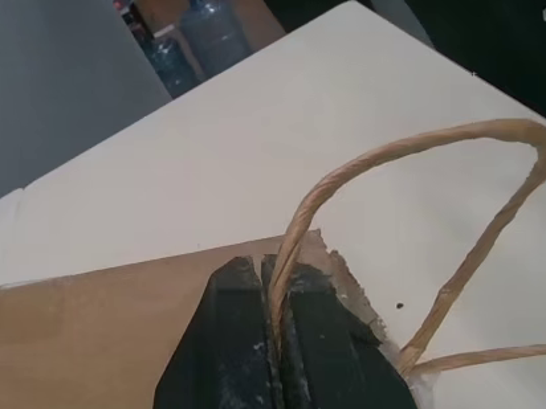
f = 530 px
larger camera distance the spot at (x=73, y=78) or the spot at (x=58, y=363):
The spot at (x=73, y=78)
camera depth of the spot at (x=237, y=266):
86 millimetres
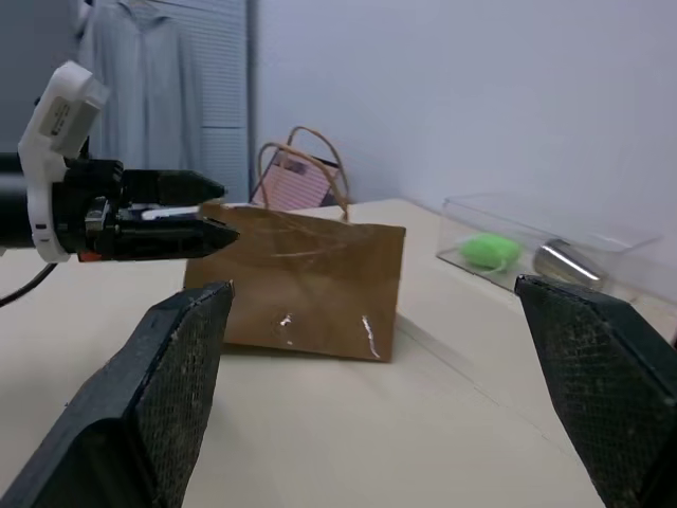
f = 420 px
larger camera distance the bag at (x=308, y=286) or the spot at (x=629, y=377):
The bag at (x=308, y=286)
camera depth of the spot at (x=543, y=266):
557 millimetres
